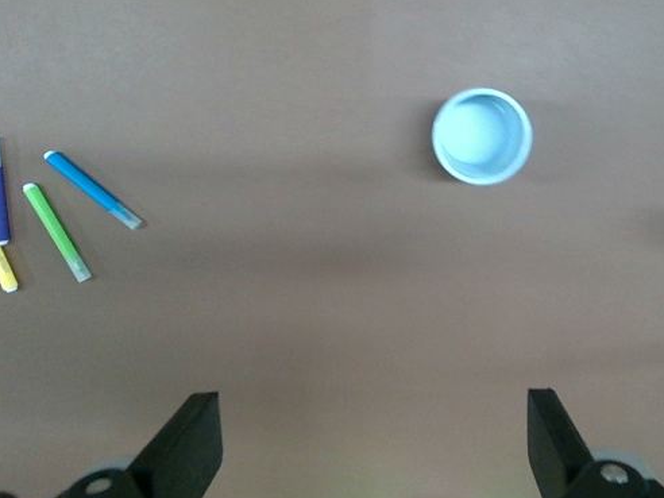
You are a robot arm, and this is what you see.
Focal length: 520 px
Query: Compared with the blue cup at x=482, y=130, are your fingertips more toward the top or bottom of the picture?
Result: Bottom
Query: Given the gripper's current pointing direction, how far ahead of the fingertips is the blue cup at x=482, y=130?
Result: 399 mm
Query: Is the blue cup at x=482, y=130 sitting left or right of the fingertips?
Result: Right
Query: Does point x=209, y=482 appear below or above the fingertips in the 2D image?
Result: Below
